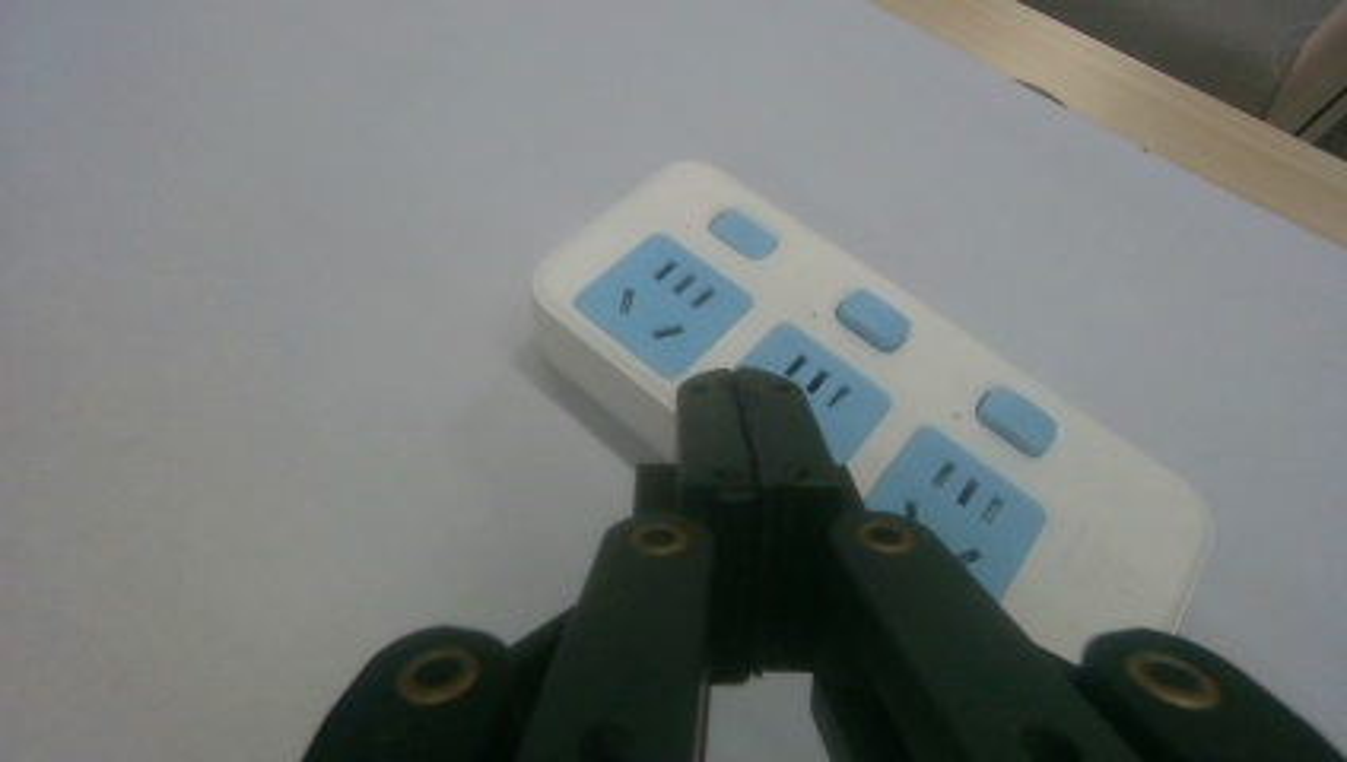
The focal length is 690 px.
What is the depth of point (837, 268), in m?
0.188
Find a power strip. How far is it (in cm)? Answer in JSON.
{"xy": [694, 287], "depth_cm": 17.9}
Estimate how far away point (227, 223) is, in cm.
21.2
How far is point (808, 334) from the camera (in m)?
0.175
